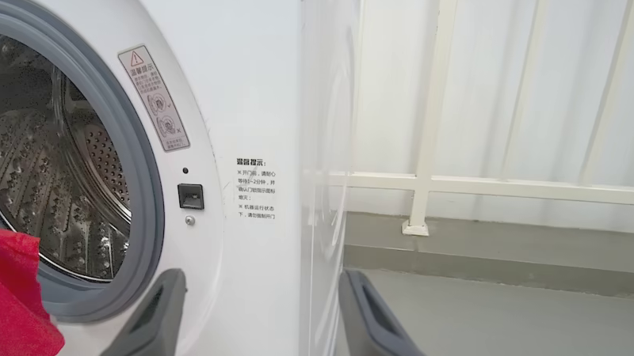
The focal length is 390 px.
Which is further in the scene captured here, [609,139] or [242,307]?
[609,139]

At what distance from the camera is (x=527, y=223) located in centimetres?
134.0

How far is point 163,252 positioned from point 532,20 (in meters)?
1.125

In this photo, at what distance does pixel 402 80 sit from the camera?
1.246 metres

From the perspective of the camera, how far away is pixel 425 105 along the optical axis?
125.3 centimetres

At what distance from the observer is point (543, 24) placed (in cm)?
112.4

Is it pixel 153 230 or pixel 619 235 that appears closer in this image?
pixel 153 230

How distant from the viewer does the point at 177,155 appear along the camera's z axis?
12.45 inches

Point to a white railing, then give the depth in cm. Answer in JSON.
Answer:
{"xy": [432, 92], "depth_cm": 113.9}

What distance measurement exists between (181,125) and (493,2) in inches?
43.85

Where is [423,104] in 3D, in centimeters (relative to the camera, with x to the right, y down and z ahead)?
(29.8, -20.6, 125.3)

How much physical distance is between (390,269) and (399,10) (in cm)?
71.7

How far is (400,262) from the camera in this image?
3.778 feet

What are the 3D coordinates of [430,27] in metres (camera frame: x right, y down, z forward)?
(0.297, -0.399, 1.206)

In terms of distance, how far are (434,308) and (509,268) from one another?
256 millimetres

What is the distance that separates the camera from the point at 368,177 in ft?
4.076

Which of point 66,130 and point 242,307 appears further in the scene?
point 66,130

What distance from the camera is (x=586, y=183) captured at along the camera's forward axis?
1.182 meters
